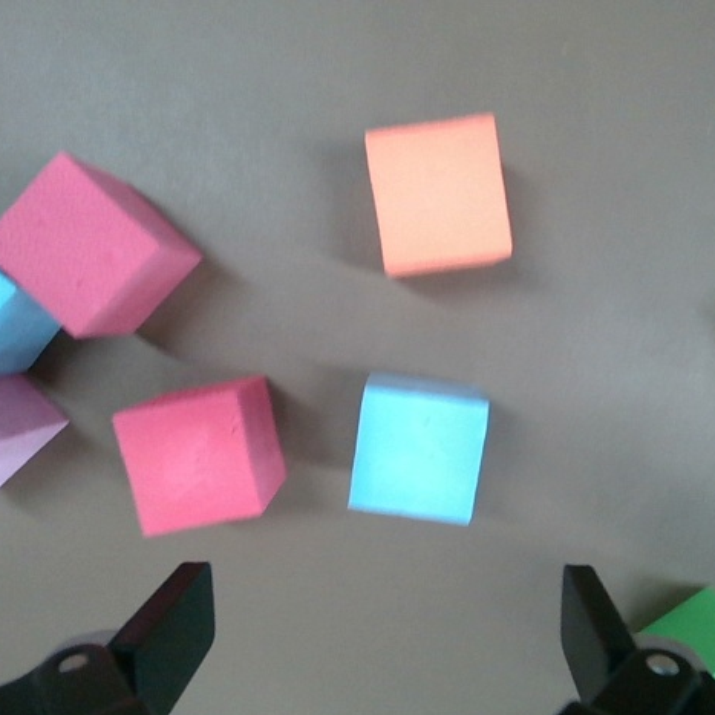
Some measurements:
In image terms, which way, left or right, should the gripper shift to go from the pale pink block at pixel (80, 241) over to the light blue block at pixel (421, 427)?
Right.
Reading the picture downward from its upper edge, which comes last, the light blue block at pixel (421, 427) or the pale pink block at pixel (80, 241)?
The light blue block.
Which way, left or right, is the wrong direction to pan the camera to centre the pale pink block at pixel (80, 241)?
Right.
